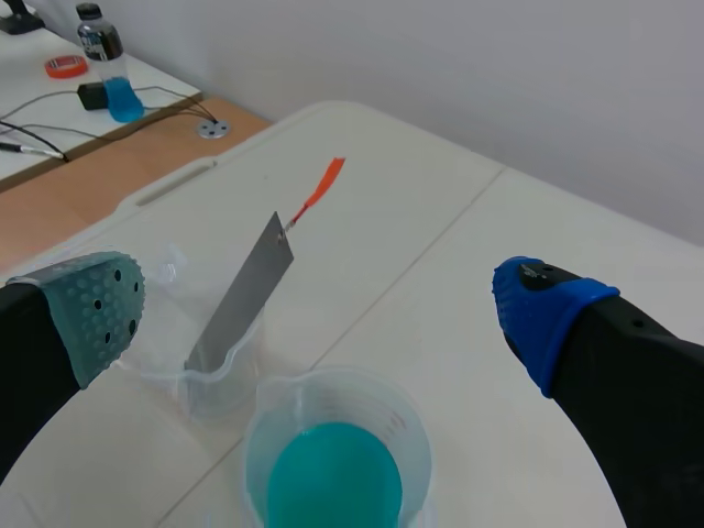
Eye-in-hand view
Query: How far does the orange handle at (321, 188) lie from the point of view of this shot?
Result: Its depth is about 48.0 centimetres.
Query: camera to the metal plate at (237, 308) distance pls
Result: Roughly 26.5 centimetres from the viewpoint.
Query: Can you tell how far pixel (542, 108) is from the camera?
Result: I'd estimate 59.4 centimetres.
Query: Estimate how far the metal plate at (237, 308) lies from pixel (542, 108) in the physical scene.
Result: I'd say 52.5 centimetres.
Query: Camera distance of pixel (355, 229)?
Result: It's about 44.1 centimetres away.
